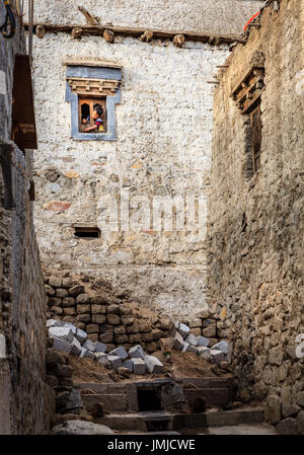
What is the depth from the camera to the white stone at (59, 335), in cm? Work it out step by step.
Edge pixels: (48, 330), (74, 336)
True span across the line of sight ≈ 34.2 cm
Apparent span = √((74 − 48)² + (336 − 330)²) = 27 px
Focal length ≈ 610 px
Distance = focal length × true span ÷ apparent span = 610 × 34.2 ÷ 27 = 772.7 cm
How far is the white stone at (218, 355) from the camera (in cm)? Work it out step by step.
Edge pixels: (210, 355), (224, 355)
True span across the line of sight ≈ 20.3 cm
Apparent span = 224 − 210 = 14 px
Distance = focal length × true span ÷ apparent span = 610 × 20.3 ÷ 14 = 884.5 cm
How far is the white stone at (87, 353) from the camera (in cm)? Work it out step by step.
Edge pixels: (79, 352), (94, 356)
True span across the line of sight ≈ 20.3 cm
Apparent span = √((94 − 79)² + (356 − 352)²) = 16 px
Distance = focal length × true span ÷ apparent span = 610 × 20.3 ÷ 16 = 773.9 cm
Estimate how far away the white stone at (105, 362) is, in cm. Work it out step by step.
Edge pixels: (97, 359), (110, 365)
True span across the line of sight ≈ 19.0 cm
Apparent span = √((110 − 97)² + (365 − 359)²) = 14 px
Distance = focal length × true span ÷ apparent span = 610 × 19.0 ÷ 14 = 827.9 cm
